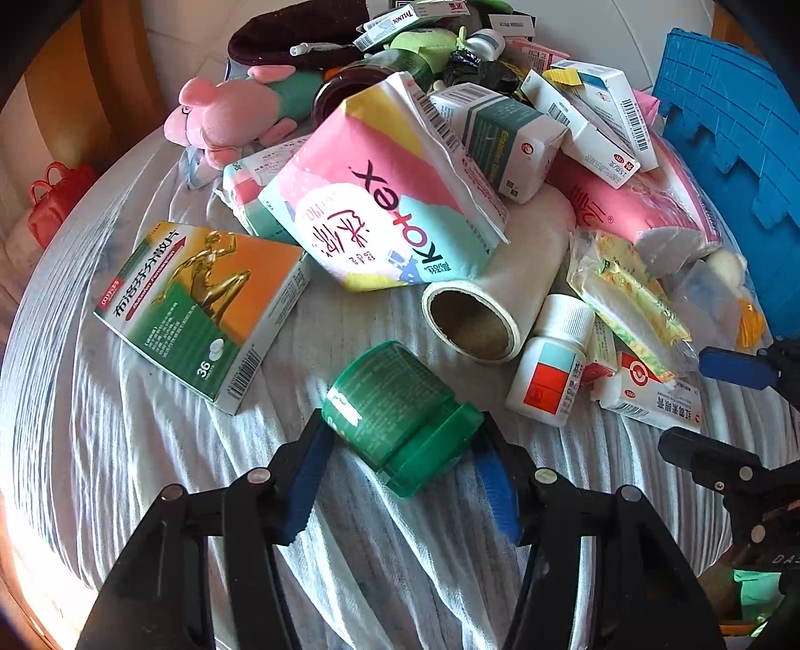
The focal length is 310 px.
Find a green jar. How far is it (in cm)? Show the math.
Pixel: (401, 418)
Edges: (344, 370), (451, 464)
Span in the image = √((451 - 344)² + (464 - 370)²) = 142 px
Actual span ≈ 4.2 cm
Depth = focal length × actual span / span in the image = 310 × 4.2 / 142 = 9.2 cm
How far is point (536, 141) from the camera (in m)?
0.093
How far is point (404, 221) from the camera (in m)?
0.089
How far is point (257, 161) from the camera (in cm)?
14.6
